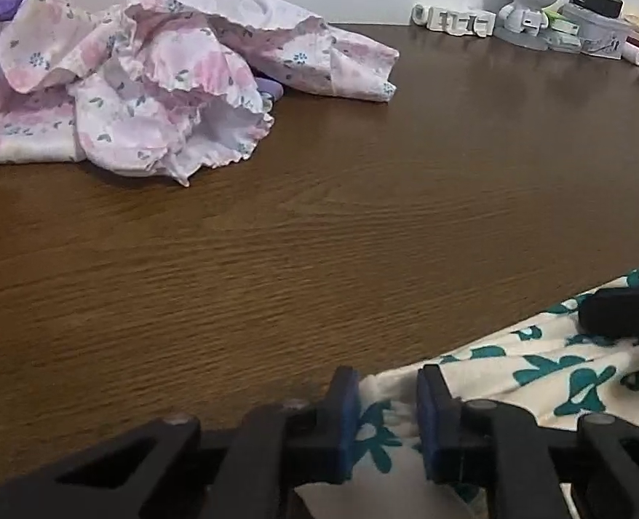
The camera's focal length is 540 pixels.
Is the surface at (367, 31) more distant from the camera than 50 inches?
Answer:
no
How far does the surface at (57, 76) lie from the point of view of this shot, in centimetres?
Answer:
28.3 centimetres
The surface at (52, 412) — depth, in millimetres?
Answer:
165 millimetres
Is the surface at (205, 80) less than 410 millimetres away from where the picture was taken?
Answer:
yes
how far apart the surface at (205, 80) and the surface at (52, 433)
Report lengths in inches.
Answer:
7.9 inches
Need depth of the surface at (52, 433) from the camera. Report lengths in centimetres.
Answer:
15.8 centimetres
